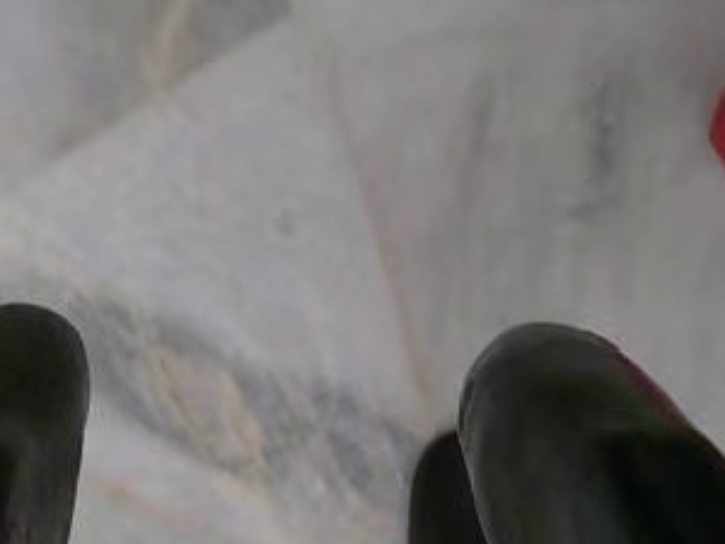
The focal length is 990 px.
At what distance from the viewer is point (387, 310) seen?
0.67m

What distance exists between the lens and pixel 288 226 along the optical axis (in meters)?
0.68

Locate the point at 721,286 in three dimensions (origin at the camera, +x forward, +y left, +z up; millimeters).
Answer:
(685, -232, -11)

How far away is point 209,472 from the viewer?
64.3 cm

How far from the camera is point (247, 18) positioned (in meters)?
0.72

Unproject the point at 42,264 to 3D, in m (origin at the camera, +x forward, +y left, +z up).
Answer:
(0.672, 0.227, 0.006)

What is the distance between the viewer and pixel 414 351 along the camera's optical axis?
0.67 metres

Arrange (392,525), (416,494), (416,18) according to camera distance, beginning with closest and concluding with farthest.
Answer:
(416,494), (392,525), (416,18)

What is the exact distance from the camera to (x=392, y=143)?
2.288 feet

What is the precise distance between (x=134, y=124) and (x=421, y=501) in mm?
336

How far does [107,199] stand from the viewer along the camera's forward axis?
68.4 cm

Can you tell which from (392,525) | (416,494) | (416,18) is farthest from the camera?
(416,18)

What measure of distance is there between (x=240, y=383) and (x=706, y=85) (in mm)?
375

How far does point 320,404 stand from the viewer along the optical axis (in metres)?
0.66

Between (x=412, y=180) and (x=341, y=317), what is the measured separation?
0.11m

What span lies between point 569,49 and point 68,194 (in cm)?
36.4

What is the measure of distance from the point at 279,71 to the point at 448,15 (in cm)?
12.5

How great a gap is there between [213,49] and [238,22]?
0.03 metres

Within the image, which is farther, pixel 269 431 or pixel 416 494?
pixel 269 431

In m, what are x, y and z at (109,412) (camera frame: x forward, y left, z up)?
(0.650, 0.172, -0.096)

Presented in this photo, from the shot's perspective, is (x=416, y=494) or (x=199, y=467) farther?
(x=199, y=467)

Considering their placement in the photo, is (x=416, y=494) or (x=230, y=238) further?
(x=230, y=238)

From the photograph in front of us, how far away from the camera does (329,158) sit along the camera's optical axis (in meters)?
0.69
